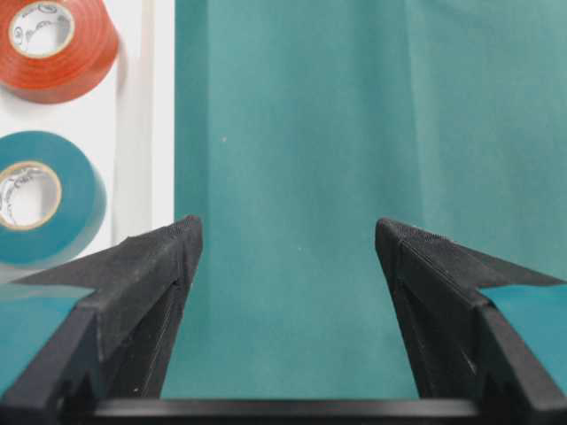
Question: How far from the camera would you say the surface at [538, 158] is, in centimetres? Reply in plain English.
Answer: I'd say 31.5 cm.

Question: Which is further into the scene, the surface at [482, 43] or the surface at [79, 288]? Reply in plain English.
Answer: The surface at [482, 43] is further away.

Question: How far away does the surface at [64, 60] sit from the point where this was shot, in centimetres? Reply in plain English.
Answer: 30.6 cm, roughly.

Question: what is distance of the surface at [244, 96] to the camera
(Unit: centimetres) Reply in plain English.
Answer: It's 32.5 cm away.

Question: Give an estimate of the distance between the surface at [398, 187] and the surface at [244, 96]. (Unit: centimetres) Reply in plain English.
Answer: Estimated: 10.2 cm.

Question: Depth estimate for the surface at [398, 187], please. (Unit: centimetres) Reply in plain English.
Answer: About 31.1 cm from the camera.

